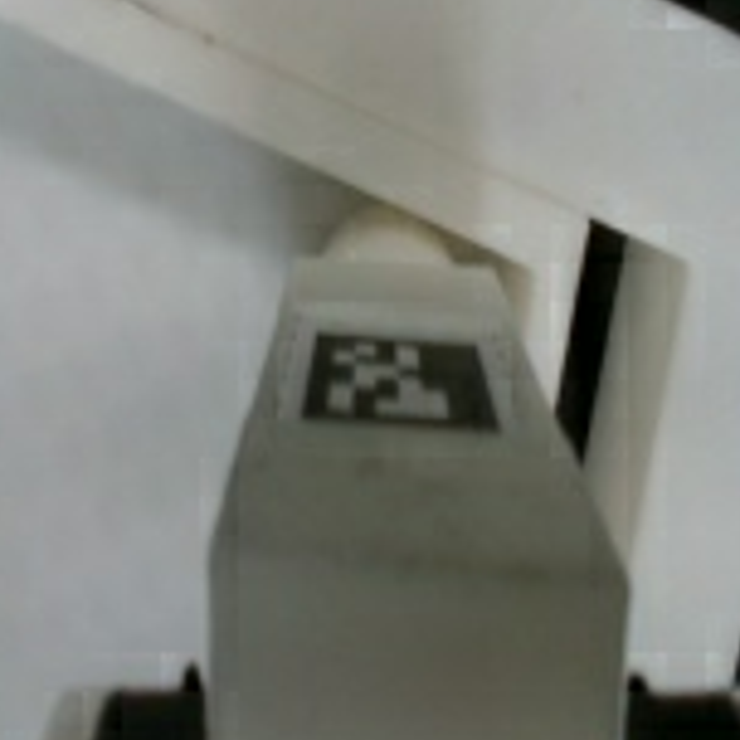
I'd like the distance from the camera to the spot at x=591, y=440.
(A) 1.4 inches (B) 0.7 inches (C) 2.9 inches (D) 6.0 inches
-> D
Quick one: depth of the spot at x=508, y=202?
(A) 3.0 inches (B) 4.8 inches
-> B
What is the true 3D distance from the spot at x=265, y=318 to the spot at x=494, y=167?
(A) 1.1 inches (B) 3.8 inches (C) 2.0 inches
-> C
